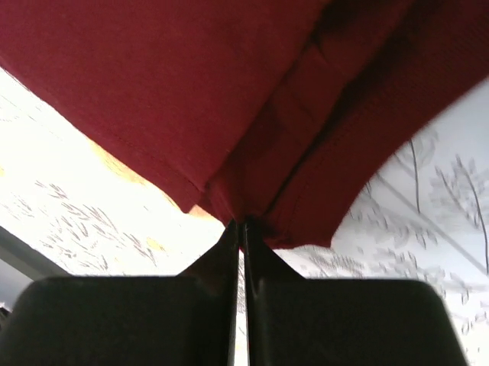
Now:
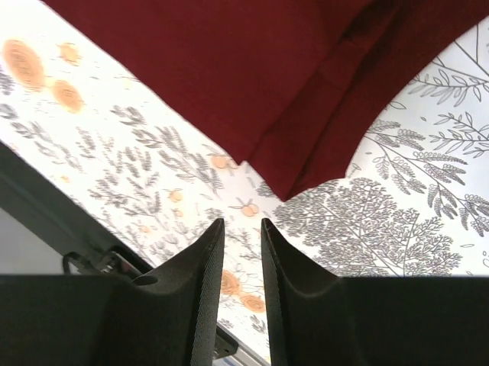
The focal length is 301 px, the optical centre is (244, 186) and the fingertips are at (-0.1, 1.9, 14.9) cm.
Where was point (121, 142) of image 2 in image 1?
[55, 211]
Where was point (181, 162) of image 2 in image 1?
[117, 238]
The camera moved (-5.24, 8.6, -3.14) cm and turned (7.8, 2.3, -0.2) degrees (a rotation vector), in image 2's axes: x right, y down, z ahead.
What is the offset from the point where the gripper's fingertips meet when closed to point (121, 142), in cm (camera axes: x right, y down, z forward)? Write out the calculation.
Match in image 1: (55, 211)
Lens distortion: small
Without the rotation = (55, 211) rotated by (-7.8, -2.3, 0.2) degrees = (33, 254)
Disparity in y = 254 - 142 = 112 px
Pixels from centre = 254 - 186 = 68 px
Depth = (focal length · move down - pixels from centre · move ahead) / disparity = (301 · 8.6 - 68 · (-3.14)) / 112 = (2588.6 - (-213.52)) / 112 = 2802.12 / 112 = 25.0 cm
Right of the camera = (x - centre x) · depth / focal length = (121 - 244) · 25.0 / 301 = -10.2 cm
Down from the camera = (y - centre y) · depth / focal length = (142 - 186) · 25.0 / 301 = -3.7 cm
Offset = (right, down, depth) - fingertips = (-10.2, -3.7, 25.0) - (-0.1, 1.9, 14.9) = (-10.1, -5.6, 10.1) cm
Is that point where the fingertips would close? no
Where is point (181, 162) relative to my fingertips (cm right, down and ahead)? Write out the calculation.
Match in image 1: (117, 238)
Lens distortion: small
Without the rotation = (117, 238) rotated by (-7.8, -2.3, 0.2) degrees = (98, 282)
Disparity in y = 282 - 162 = 120 px
Pixels from centre = 282 - 186 = 96 px
Depth = (focal length · move down - pixels from centre · move ahead) / disparity = (301 · 8.6 - 96 · (-3.14)) / 120 = (2588.6 - (-301.44)) / 120 = 2890.04 / 120 = 24.1 cm
Right of the camera = (x - centre x) · depth / focal length = (181 - 244) · 24.1 / 301 = -5.0 cm
Down from the camera = (y - centre y) · depth / focal length = (162 - 186) · 24.1 / 301 = -1.9 cm
Offset = (right, down, depth) - fingertips = (-5.0, -1.9, 24.1) - (-0.1, 1.9, 14.9) = (-4.9, -3.8, 9.2) cm
Is that point where the fingertips would close? no
